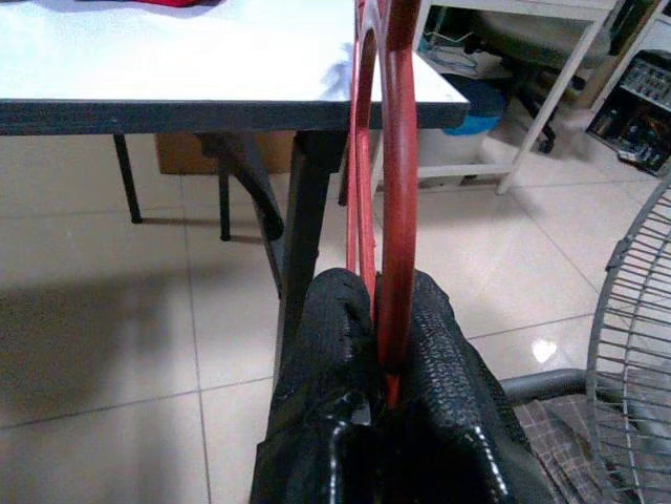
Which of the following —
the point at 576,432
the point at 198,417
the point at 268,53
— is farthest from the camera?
the point at 198,417

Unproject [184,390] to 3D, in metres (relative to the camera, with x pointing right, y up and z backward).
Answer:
(-0.297, -0.281, -0.844)

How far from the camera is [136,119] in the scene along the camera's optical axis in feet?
0.643

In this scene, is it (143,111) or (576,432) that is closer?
(143,111)

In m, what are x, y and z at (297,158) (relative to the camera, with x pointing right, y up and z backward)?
(-0.026, 0.067, -0.311)

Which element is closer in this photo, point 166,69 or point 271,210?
point 166,69

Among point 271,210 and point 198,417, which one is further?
point 198,417

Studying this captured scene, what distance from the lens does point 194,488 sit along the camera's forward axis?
734 mm

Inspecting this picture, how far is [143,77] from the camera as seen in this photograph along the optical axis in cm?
20.5

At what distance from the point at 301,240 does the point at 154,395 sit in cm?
64.0

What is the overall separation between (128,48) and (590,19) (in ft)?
4.068

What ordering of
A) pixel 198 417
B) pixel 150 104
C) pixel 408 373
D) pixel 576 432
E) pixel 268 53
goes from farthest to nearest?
pixel 198 417, pixel 576 432, pixel 268 53, pixel 150 104, pixel 408 373

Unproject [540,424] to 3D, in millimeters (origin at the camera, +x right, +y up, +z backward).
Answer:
(214, -179, -430)

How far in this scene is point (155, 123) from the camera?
20.0cm

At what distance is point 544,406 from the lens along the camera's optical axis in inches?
17.63

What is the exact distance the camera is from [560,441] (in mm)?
419

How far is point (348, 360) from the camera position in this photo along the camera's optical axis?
0.061 meters

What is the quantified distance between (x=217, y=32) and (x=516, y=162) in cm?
129.8

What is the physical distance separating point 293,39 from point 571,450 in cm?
44.6

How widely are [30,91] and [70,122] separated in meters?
0.018

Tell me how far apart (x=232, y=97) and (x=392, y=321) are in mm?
176

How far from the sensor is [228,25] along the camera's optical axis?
10.52 inches

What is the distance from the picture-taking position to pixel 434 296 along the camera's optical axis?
7.4 cm
